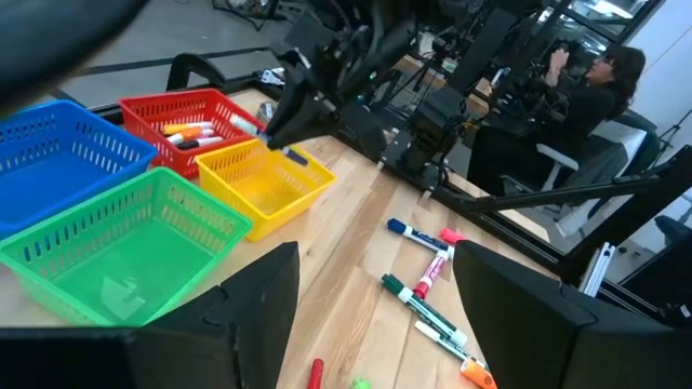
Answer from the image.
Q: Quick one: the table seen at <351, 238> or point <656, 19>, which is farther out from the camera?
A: Point <656, 19>, by depth.
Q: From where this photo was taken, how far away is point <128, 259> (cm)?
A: 31.6 centimetres.
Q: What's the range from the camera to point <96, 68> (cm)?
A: Roughly 208.5 centimetres.
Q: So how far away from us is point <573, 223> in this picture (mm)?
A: 2220 millimetres, roughly.
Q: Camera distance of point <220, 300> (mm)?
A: Somewhere near 67 millimetres.
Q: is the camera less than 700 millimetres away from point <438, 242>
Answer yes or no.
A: Yes.
